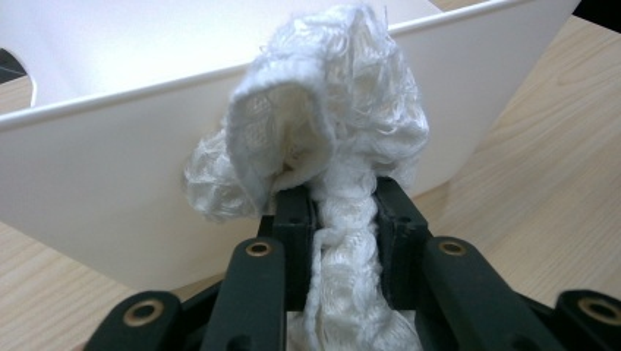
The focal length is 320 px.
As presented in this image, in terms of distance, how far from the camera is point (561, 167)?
0.799ft

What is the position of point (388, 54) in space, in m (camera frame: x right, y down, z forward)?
(0.020, -0.030, 0.080)

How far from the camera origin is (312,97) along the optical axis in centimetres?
7.1

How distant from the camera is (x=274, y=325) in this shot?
51mm

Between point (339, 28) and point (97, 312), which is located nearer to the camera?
point (339, 28)

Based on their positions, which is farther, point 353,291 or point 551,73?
point 551,73

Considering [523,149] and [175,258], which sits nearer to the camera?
[175,258]

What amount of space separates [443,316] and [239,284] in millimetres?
41

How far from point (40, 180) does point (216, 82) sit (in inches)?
2.84

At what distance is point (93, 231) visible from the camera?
131mm

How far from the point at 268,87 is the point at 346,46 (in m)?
0.02

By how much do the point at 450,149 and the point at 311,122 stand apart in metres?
0.15

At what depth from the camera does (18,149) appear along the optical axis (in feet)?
0.31

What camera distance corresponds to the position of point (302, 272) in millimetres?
78

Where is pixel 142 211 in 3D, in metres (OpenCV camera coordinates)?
(-0.066, 0.014, 0.125)

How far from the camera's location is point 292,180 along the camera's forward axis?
91 mm

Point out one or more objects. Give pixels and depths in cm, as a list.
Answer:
- outer wall (110, 182): 11.6 cm
- bunched white lacy cloth (330, 110): 7.9 cm

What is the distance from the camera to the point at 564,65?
31.8 cm
